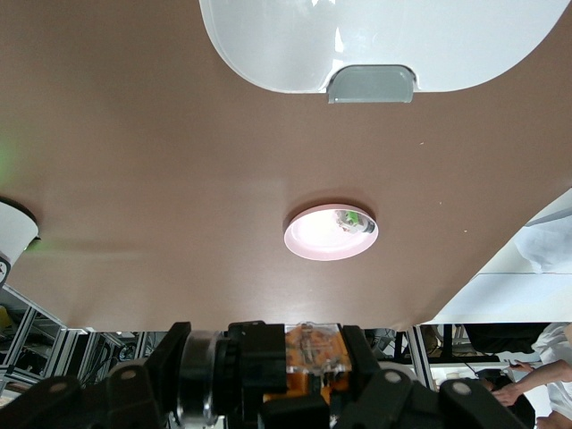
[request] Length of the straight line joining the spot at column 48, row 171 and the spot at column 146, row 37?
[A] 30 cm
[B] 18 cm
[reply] [A] 30 cm
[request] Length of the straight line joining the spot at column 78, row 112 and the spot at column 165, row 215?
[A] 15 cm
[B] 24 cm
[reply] [B] 24 cm
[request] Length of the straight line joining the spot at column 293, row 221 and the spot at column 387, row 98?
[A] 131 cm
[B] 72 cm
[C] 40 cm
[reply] [C] 40 cm
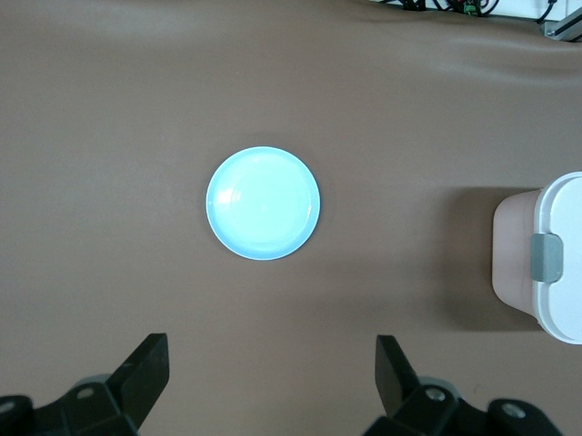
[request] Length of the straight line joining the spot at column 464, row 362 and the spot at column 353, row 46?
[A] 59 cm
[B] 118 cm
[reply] [A] 59 cm
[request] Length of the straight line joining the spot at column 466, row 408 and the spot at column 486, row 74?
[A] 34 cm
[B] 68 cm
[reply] [B] 68 cm
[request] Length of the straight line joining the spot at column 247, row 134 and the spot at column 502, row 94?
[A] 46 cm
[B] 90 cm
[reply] [A] 46 cm
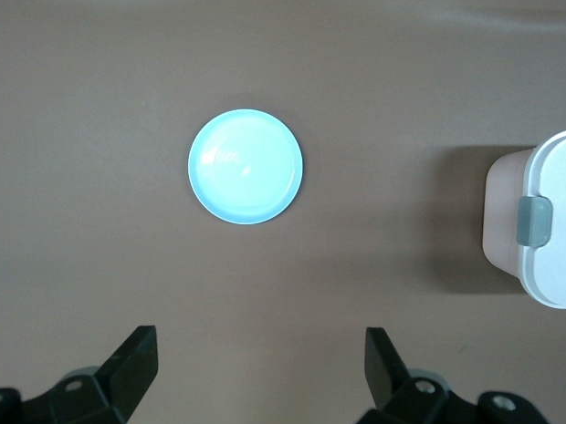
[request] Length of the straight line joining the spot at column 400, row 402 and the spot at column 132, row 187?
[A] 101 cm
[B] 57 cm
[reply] [B] 57 cm
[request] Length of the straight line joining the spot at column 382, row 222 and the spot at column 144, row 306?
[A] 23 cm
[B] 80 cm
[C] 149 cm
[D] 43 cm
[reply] [D] 43 cm
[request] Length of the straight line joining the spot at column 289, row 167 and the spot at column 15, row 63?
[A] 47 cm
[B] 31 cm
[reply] [A] 47 cm
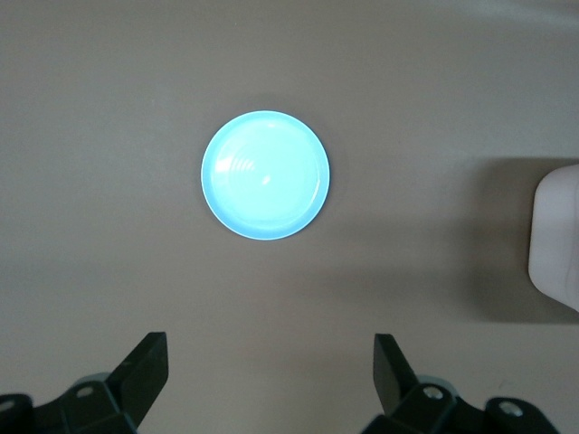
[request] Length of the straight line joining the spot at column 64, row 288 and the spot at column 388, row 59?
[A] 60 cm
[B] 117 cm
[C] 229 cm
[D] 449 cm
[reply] [A] 60 cm
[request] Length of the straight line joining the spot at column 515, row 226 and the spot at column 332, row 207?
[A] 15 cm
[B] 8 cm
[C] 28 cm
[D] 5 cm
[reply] [C] 28 cm
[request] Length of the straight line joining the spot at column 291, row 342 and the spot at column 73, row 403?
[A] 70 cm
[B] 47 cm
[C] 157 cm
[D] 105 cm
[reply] [B] 47 cm
